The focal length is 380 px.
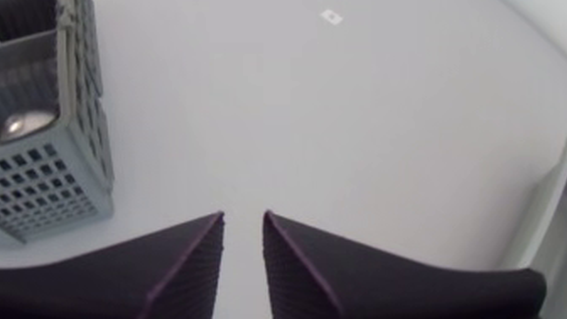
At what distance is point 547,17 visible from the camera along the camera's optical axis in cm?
42.7

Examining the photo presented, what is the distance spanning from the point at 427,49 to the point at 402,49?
0.032 metres

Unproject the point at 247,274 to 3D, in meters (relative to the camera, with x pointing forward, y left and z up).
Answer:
(0.226, 0.021, -0.070)

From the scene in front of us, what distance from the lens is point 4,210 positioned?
0.149 meters

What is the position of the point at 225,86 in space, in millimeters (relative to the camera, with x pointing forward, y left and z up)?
(282, 43, 54)

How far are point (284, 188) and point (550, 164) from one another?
284 millimetres

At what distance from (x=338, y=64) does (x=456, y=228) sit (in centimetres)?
16.5

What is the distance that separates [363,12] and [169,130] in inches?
8.92

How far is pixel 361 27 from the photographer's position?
1.130ft

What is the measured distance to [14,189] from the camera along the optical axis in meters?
0.140

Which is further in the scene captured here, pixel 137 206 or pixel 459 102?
pixel 459 102

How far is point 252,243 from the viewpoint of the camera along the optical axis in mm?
235

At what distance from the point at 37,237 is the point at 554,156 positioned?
45.7 cm

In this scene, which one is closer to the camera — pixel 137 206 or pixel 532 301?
pixel 532 301

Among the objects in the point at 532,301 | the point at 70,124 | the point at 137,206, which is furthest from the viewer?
the point at 137,206

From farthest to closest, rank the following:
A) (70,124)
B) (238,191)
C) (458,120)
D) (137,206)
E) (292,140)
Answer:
(458,120) > (292,140) > (238,191) > (137,206) > (70,124)

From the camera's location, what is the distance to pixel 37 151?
0.414ft

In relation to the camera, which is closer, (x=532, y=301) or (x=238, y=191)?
(x=532, y=301)

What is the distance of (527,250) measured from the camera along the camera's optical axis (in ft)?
0.712

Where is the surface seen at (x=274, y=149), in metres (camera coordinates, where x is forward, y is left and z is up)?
(0.268, 0.006, 0.007)

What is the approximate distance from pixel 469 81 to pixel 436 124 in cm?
8.1

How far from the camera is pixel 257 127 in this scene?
27.2 cm

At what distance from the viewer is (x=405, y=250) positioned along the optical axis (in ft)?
0.834
